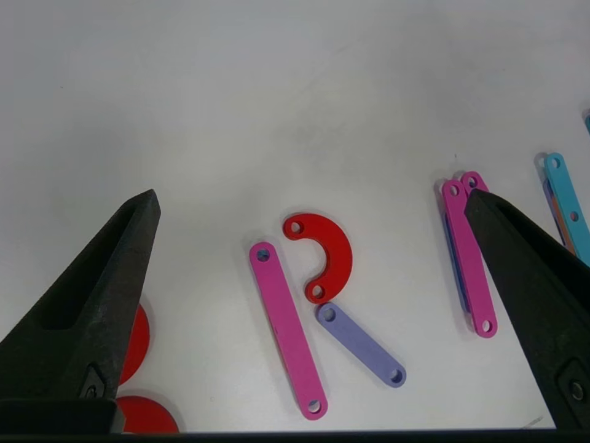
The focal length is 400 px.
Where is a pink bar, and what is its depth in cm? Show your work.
Pixel: (268, 271)
Opposite edges: (258, 243), (317, 419)
Size in pixels = sqrt((317 - 258)^2 + (419 - 243)^2) = 186 px
Actual size ≈ 13.2 cm
Distance from the camera = focal length * actual size / size in pixels = 400 * 13.2 / 186 = 28.4 cm
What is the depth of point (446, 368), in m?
0.315
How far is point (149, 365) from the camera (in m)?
0.268
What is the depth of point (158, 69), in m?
0.299
